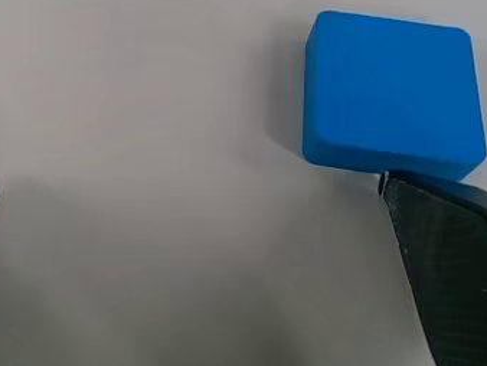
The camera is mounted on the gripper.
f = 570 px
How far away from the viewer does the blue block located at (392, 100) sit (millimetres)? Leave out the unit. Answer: 100
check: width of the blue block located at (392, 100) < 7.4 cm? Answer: yes
